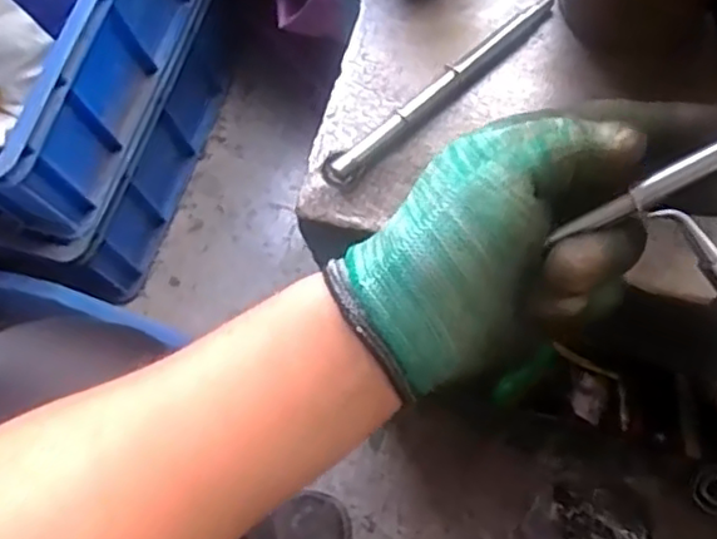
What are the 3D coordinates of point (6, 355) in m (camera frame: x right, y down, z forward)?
(-0.168, 0.041, 0.382)

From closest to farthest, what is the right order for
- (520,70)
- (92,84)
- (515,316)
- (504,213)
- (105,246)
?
(504,213), (515,316), (520,70), (92,84), (105,246)

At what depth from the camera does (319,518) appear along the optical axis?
0.74 m

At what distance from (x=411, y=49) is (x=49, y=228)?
46.1 cm

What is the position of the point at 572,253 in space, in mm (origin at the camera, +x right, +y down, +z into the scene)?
(79, -6, 268)

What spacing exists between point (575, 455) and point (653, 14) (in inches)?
19.79

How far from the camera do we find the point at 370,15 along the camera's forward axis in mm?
442

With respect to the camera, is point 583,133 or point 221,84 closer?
point 583,133

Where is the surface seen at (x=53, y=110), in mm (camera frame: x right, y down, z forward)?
(-253, -133, 657)

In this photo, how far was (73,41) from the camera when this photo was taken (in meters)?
0.66

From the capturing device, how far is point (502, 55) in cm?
41.9

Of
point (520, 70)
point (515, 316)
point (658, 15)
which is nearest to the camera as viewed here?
point (515, 316)

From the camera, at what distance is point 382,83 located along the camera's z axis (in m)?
0.42

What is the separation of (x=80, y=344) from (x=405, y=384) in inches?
7.62

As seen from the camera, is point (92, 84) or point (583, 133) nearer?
point (583, 133)

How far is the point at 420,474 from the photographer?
2.549ft

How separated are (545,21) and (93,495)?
1.115ft

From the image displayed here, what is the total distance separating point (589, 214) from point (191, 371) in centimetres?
16.4

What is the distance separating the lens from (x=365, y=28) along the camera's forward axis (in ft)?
1.44

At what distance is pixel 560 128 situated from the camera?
0.27 m

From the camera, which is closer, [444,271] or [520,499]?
[444,271]

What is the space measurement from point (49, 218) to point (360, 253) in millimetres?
532

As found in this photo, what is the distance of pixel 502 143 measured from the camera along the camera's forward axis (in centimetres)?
26.9
